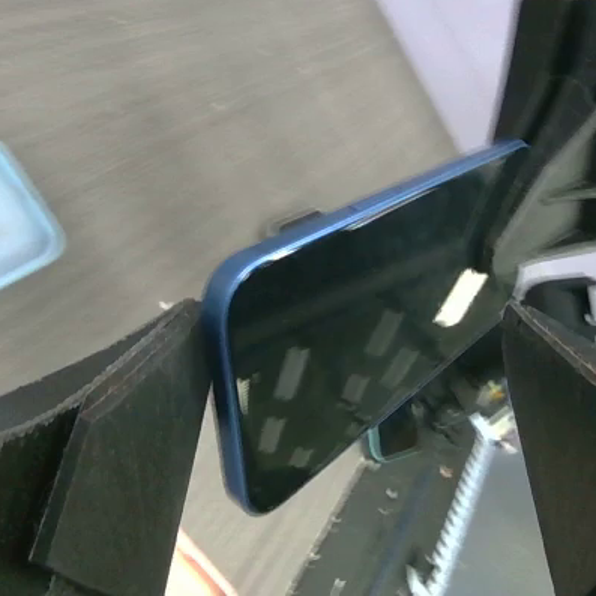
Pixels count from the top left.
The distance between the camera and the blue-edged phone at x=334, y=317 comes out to 14.6 cm.
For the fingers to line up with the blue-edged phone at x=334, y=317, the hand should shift 0.6 cm left.
